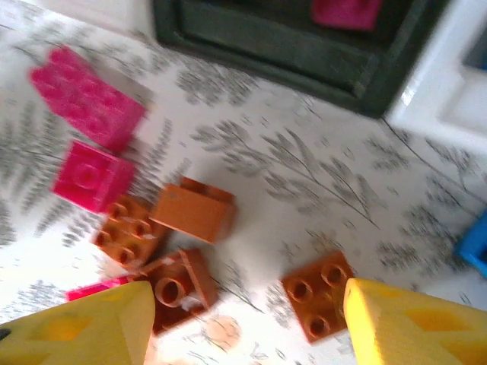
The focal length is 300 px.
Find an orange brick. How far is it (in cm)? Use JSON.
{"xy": [315, 287], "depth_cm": 12.9}
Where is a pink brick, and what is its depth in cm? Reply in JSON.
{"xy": [93, 176], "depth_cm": 16.0}
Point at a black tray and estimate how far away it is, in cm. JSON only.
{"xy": [269, 38], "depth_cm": 12.8}
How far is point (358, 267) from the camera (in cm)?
14.7
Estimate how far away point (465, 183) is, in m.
0.142
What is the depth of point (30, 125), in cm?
19.9
